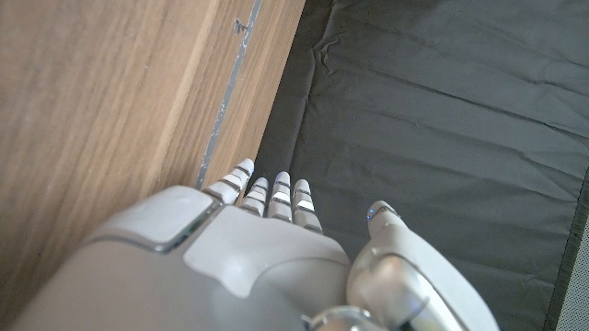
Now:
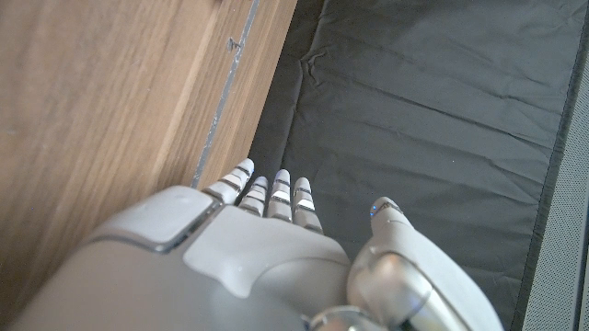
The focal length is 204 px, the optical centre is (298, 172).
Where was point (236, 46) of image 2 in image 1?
[243, 29]
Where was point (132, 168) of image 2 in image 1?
[131, 151]
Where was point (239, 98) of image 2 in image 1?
[248, 87]
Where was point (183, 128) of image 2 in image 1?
[187, 113]
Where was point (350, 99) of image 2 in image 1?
[365, 89]
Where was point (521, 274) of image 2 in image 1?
[554, 277]
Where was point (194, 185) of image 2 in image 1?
[202, 174]
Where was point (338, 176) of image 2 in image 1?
[351, 170]
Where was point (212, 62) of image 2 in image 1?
[217, 44]
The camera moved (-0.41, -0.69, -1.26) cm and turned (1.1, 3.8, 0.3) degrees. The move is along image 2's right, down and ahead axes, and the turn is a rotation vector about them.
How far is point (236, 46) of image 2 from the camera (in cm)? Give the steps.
Same point in image 1: (243, 29)
Lens distortion: small, but non-square pixels can throw off triangulation
Depth by eye ~ 24.0 cm
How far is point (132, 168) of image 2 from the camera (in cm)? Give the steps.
Same point in image 1: (131, 151)
Lens distortion: small
With the camera's turn undone = (131, 151) rotated by (-1.1, -3.8, -0.3) degrees = (107, 155)
Parallax in x = 107 - 132 = -25 px
Pixels from centre = 107 - 298 = -191 px
Depth = (focal length * move right - pixels from centre * move ahead) / parallax = (204 * (-0.41) - (-191) * (-1.26)) / (-25) = (-83.64 - 240.66) / (-25) = -324.3 / (-25) = 13.0 cm
